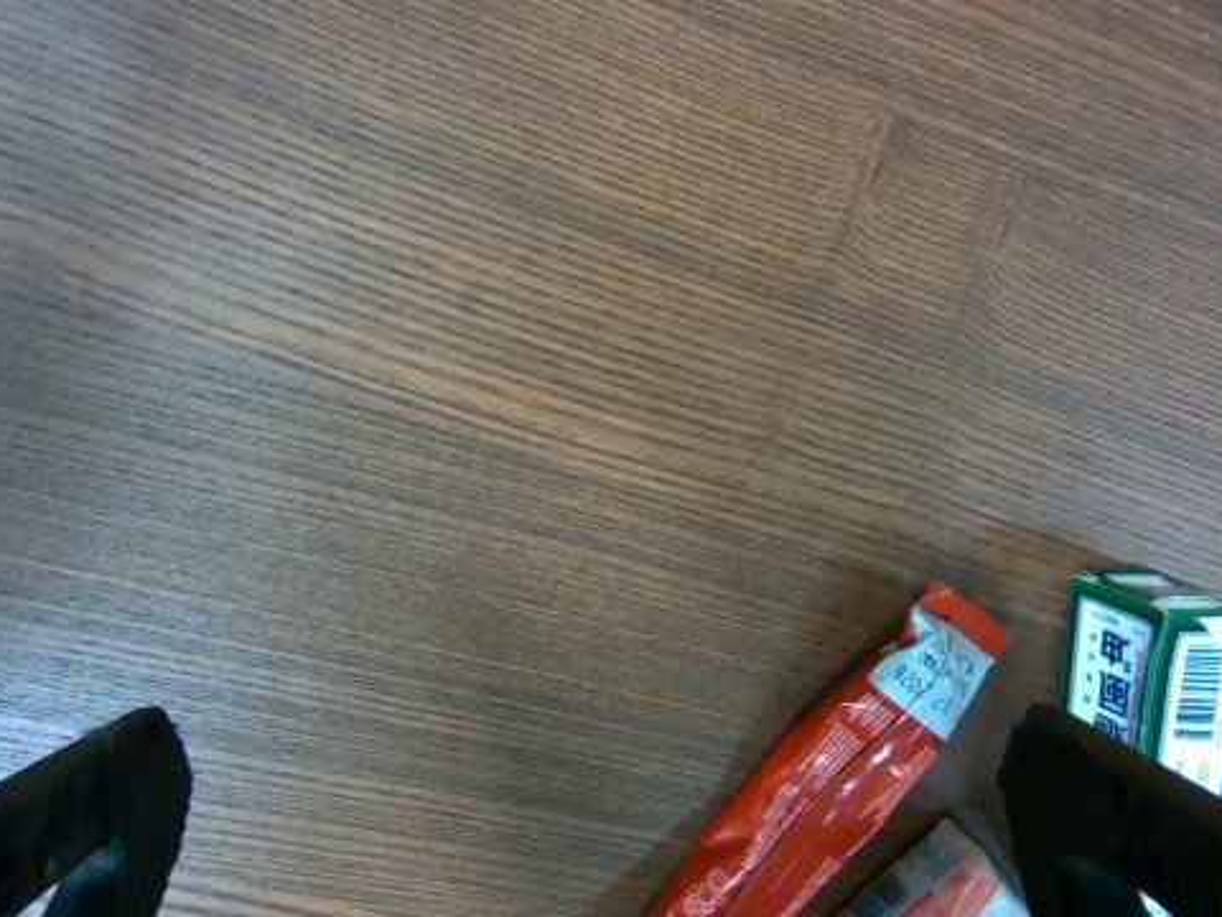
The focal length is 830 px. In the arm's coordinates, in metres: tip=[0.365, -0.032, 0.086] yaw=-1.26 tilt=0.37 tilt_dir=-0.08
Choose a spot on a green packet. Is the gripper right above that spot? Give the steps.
Green packet: at (1162, 632)
Going straight down, the gripper lands at: (534, 555)
Gap right in the picture ≈ 0.141 m
Gap up in the picture ≈ -0.014 m
Picture right, in the arm's axes = (cos(yaw), sin(yaw)) = (cos(-1.26), sin(-1.26)) = (0.306, -0.952)
Picture up, in the arm's axes = (-sin(yaw), cos(yaw)) = (0.952, 0.306)
Move = gap right × picture right + gap up × picture up = 0.141 × (0.306, -0.952) + (-0.014) × (0.952, 0.306) = (0.030, -0.139) m
Target = tip + move = (0.365, -0.032) + (0.030, -0.139) = (0.395, -0.171) m
Distance to move = √(0.030² + (-0.139)²) = 0.142 m
Lined up (within 0.02 m)? 0.142 ≥ 0.02, so no
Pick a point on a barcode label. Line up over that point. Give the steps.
Barcode label: at (1205, 663)
Going straight down, the gripper lands at: (534, 555)
Gap right in the picture ≈ 0.151 m
Gap up in the picture ≈ -0.021 m
Picture right, in the arm's axes = (cos(yaw), sin(yaw)) = (cos(-1.26), sin(-1.26)) = (0.306, -0.952)
Picture up, in the arm's axes = (-sin(yaw), cos(yaw)) = (0.952, 0.306)
Move = gap right × picture right + gap up × picture up = 0.151 × (0.306, -0.952) + (-0.021) × (0.952, 0.306) = (0.026, -0.150) m
Target = tip + move = (0.365, -0.032) + (0.026, -0.150) = (0.391, -0.182) m
Distance to move = √(0.026² + (-0.150)²) = 0.152 m
Lined up to begin with (within 0.02 m)? 0.152 ≥ 0.02, so no
